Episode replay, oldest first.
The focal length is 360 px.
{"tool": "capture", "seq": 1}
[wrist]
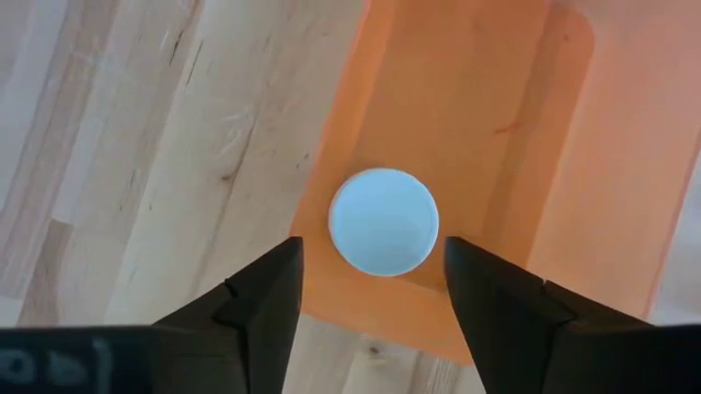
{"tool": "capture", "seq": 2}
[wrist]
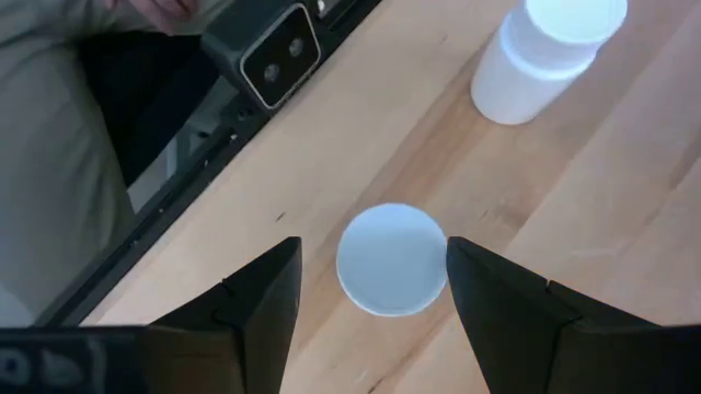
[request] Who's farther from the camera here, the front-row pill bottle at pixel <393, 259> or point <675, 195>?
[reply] Of the front-row pill bottle at pixel <393, 259> and point <675, 195>, the more remote from the camera is point <675, 195>.
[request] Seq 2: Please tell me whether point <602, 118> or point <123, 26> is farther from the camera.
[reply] As for point <602, 118> and point <123, 26>, the farther away is point <123, 26>.
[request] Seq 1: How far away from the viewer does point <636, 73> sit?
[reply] Point <636, 73> is at a depth of 19.0 centimetres.
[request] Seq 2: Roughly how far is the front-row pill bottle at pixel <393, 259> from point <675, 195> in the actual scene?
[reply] The segment joining the front-row pill bottle at pixel <393, 259> and point <675, 195> has a length of 16.4 centimetres.
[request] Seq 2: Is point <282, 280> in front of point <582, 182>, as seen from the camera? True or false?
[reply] True.
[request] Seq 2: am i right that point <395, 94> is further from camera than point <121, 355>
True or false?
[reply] True.
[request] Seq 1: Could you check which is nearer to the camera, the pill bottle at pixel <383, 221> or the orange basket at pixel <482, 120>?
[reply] Out of the pill bottle at pixel <383, 221> and the orange basket at pixel <482, 120>, closest to the camera is the pill bottle.
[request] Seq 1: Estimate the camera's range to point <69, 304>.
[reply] Point <69, 304> sits 19.2 centimetres from the camera.
